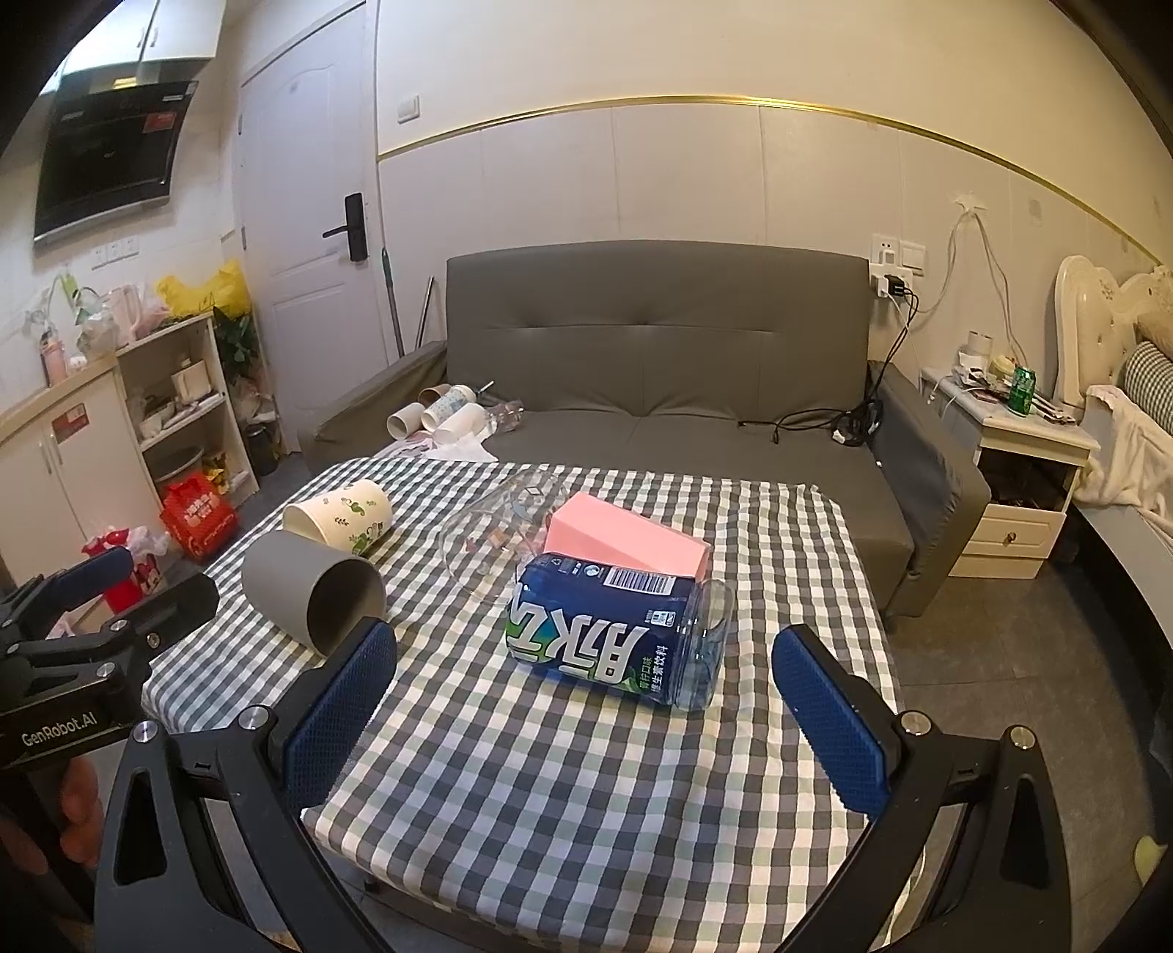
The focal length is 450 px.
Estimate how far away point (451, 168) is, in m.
1.070
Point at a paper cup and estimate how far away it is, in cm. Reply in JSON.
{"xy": [348, 517], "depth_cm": 32.2}
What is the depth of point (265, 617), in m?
0.264
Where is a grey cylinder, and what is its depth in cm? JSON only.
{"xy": [307, 587], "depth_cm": 22.4}
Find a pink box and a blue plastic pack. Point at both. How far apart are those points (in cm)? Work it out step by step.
Pink box: at (588, 527), depth ≈ 28.1 cm
Blue plastic pack: at (633, 630), depth ≈ 20.1 cm
Gap in the image plane ≈ 4.6 cm
Depth gap = 28.1 - 20.1 = 8.0 cm
Straight-line distance = √(gap in the image plane² + depth gap²) = √(4.6² + 8.0²) = 9.2 cm
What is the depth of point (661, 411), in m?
1.130
